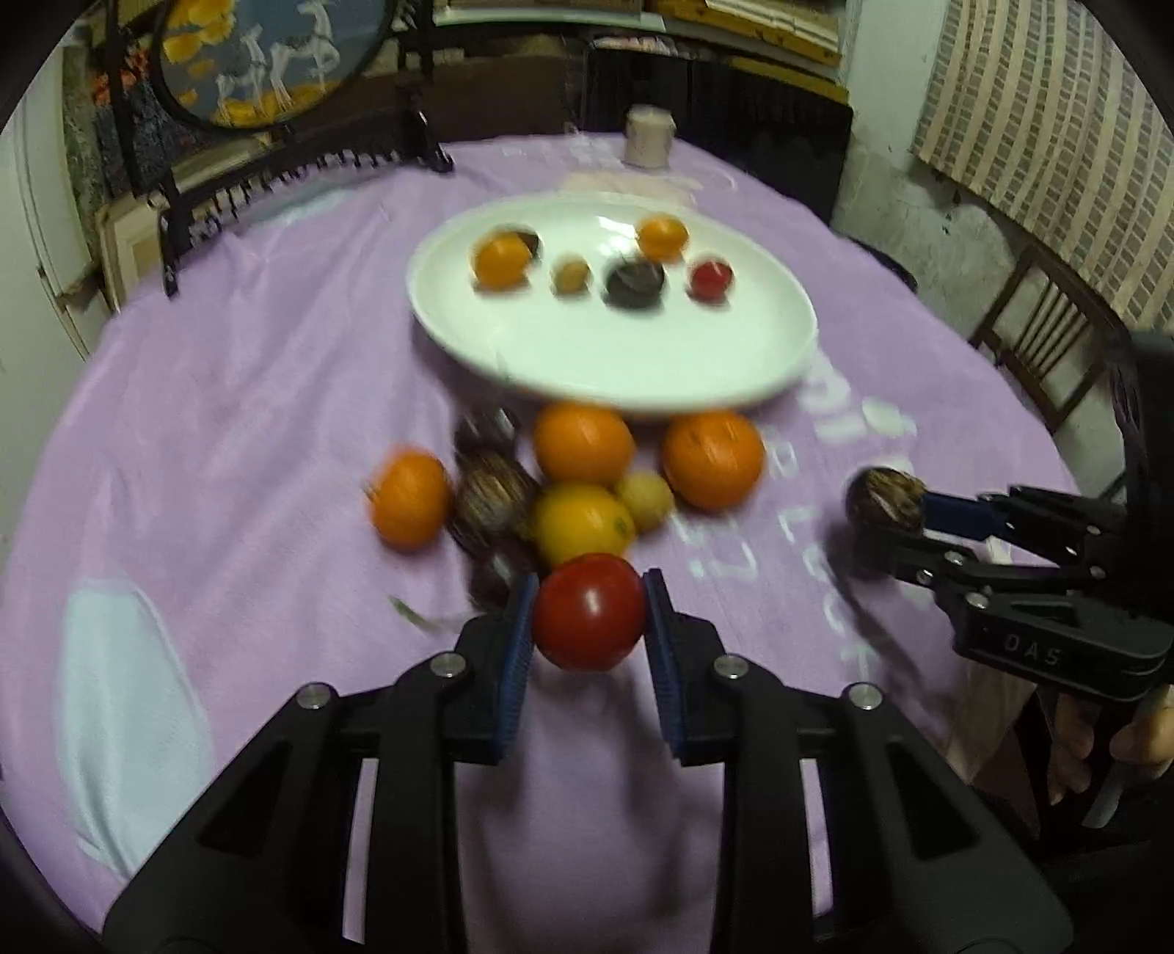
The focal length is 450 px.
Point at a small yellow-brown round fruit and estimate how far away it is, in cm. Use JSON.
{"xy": [642, 492], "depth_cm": 17.2}
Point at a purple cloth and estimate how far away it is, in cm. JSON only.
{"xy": [218, 442], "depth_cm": 18.8}
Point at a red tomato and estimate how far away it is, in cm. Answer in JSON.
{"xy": [588, 607], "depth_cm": 10.2}
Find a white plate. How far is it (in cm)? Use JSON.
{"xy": [679, 356], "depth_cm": 25.0}
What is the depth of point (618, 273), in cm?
26.2
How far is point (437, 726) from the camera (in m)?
0.060
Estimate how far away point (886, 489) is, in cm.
15.6
